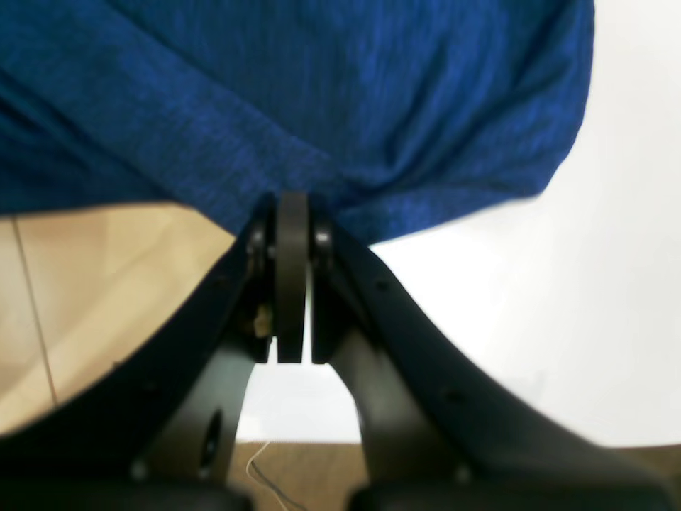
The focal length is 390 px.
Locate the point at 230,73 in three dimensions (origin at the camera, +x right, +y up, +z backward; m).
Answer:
(-0.035, 0.058, -0.121)

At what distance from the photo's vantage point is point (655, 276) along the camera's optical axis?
0.538 feet

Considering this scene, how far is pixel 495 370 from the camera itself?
17.2 centimetres

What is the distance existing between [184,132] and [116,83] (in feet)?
0.08

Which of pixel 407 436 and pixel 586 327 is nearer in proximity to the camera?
pixel 407 436

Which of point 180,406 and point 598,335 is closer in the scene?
point 180,406

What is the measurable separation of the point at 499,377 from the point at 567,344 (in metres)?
0.03

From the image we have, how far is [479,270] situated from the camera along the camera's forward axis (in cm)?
15.7

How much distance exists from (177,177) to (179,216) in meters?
0.02

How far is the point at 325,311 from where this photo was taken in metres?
0.10

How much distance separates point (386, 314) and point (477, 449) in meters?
0.03

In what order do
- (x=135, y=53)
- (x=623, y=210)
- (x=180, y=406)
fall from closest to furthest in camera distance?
1. (x=180, y=406)
2. (x=135, y=53)
3. (x=623, y=210)

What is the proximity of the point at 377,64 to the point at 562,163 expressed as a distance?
74 millimetres

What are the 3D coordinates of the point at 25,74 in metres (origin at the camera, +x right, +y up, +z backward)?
(-0.098, 0.056, -0.110)

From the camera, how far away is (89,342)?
0.15 m

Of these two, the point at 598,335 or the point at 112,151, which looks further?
the point at 598,335

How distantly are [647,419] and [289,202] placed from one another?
7.51 inches

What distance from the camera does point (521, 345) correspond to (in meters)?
0.17

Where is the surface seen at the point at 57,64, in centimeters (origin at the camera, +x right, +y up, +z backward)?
(-8.7, 5.9, -11.0)

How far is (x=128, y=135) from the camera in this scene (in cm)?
11.7

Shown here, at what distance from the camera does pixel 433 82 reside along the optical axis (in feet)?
0.44

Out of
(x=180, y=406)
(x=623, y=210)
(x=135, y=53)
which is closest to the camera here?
(x=180, y=406)

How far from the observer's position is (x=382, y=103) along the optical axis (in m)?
0.13
